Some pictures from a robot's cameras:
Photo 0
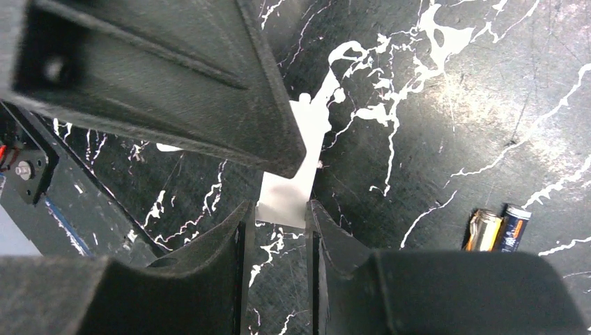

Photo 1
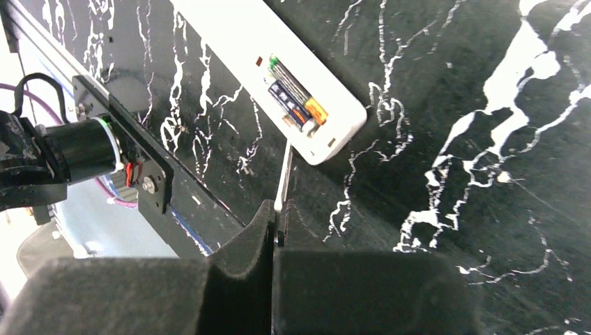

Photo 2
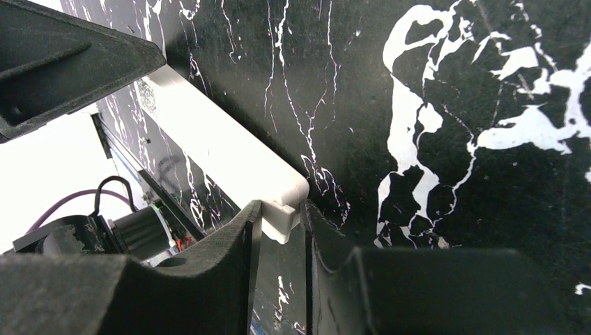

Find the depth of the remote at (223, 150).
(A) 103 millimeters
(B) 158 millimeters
(B) 158 millimeters
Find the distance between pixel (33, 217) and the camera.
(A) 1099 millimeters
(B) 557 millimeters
(B) 557 millimeters
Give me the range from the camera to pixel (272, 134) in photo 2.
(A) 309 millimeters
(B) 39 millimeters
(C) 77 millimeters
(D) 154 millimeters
(D) 154 millimeters
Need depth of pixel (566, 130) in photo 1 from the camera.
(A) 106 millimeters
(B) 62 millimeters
(A) 106 millimeters
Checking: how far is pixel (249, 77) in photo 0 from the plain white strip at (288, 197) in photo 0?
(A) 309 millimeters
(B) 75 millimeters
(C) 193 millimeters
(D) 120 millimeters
(B) 75 millimeters
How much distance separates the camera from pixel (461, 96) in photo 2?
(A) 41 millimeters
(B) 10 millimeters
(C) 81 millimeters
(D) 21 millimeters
(C) 81 millimeters
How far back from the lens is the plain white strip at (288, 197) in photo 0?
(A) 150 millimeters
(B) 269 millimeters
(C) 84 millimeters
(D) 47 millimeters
(A) 150 millimeters
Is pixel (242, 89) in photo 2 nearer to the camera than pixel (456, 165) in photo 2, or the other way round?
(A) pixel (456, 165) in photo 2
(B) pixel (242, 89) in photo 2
(A) pixel (456, 165) in photo 2
